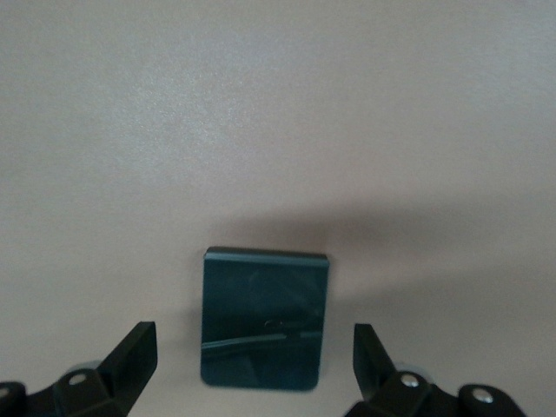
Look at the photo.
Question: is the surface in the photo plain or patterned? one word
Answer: Plain

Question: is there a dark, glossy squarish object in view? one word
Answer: Yes

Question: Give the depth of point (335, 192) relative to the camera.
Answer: From the viewpoint of this photo, point (335, 192) is 201mm away.

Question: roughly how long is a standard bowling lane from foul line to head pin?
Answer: It's about 18.3 meters (60 feet) long.

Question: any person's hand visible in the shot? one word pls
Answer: No

